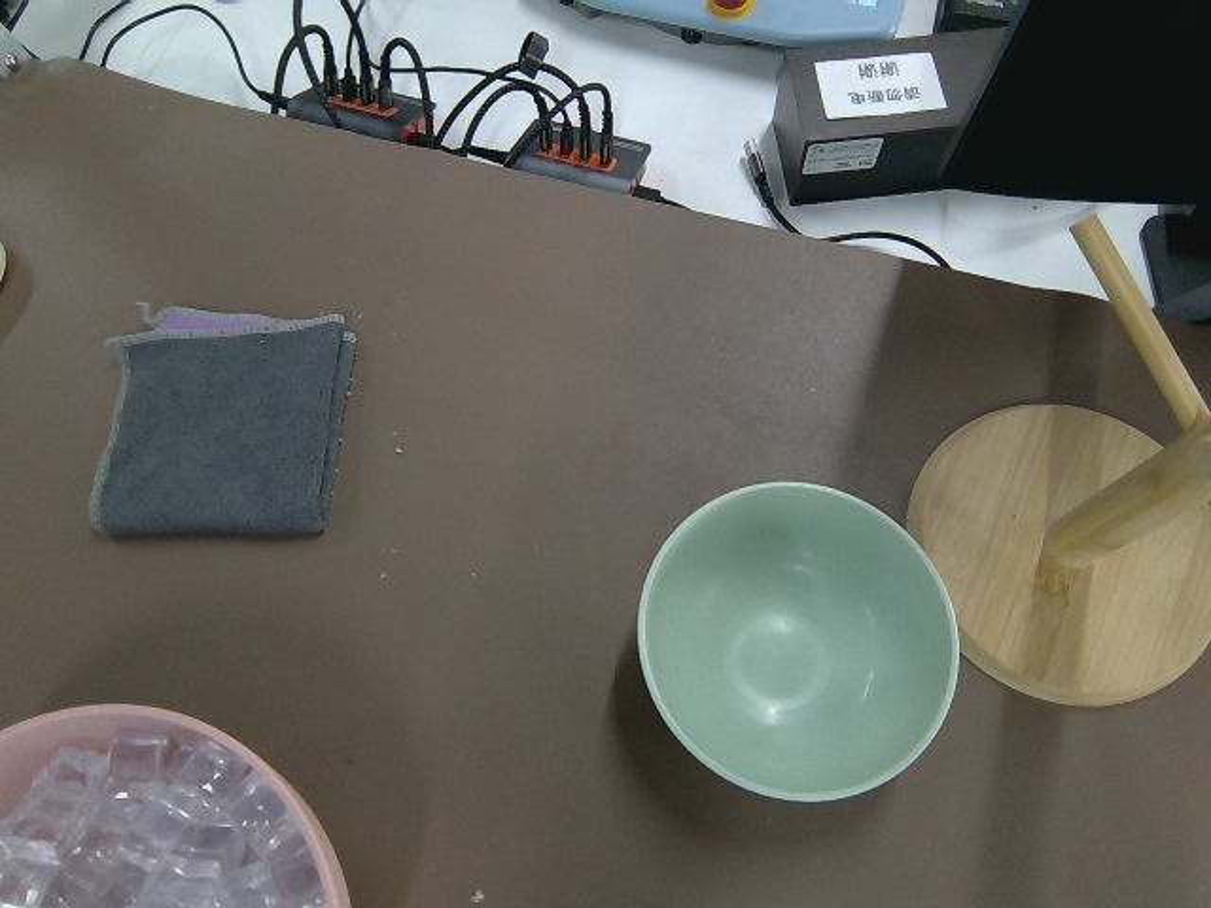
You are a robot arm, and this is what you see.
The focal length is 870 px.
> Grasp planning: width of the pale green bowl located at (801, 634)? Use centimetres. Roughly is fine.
Best guess: 13 centimetres.
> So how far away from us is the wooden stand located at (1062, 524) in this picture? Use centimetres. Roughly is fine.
It's roughly 41 centimetres from the lens.
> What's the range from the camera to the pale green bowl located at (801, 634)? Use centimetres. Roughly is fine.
The camera is 41 centimetres from the pale green bowl located at (801, 634).
